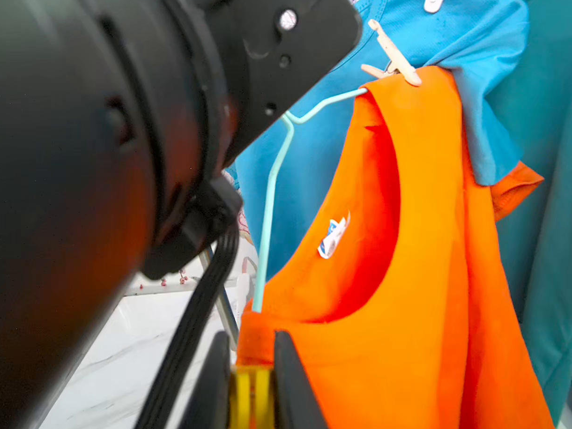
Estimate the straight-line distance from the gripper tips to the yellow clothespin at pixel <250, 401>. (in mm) 13 millimeters in a straight line.
